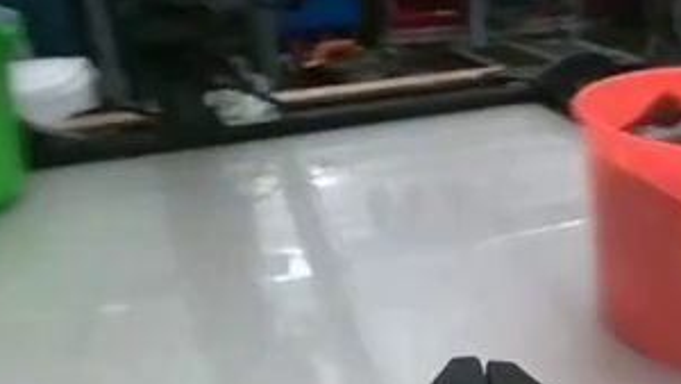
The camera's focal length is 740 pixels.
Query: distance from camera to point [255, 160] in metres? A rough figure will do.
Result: 0.66 meters.
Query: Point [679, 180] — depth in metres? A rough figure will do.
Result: 0.30 meters.
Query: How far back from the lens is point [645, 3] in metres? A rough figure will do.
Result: 3.50 meters.
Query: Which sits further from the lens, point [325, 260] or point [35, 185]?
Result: Point [35, 185].
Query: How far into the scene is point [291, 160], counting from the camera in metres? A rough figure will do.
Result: 0.65 meters.
